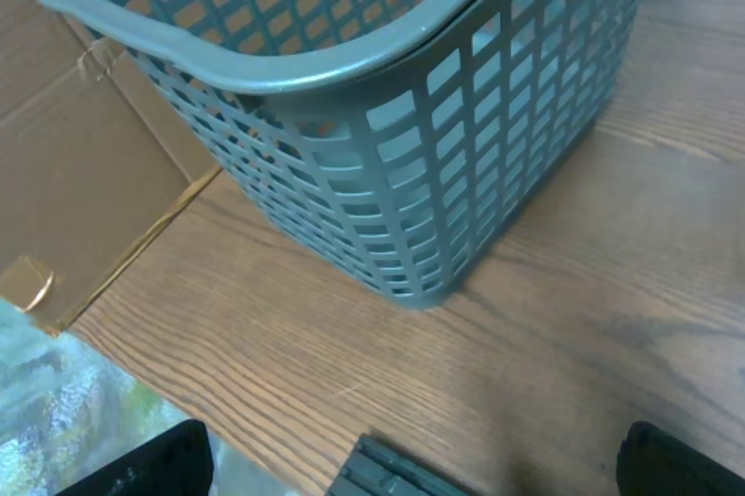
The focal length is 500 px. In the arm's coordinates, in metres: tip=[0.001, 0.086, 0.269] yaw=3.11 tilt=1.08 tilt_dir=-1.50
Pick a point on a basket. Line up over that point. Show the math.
Basket: at (388, 113)
Where the gripper would land: below the picture
Error right in the picture ≈ -0.019 m
Error up in the picture ≈ 0.168 m
Picture right, in the arm's axes = (cos(yaw), sin(yaw)) = (cos(3.11), sin(3.11)) = (-1.000, 0.032)
Picture up, in the arm's axes = (-sin(yaw), cos(yaw)) = (-0.032, -1.000)
Move = error right × picture right + error up × picture up = -0.019 × (-1.000, 0.032) + 0.168 × (-0.032, -1.000) = (0.014, -0.169) m
Target = tip + move = (0.001, 0.086) + (0.014, -0.169) = (0.015, -0.083) m
Distance to move = √(0.014² + (-0.169)²) = 0.170 m
Already lined up (within 0.02 m)? 0.170 ≥ 0.02, so no
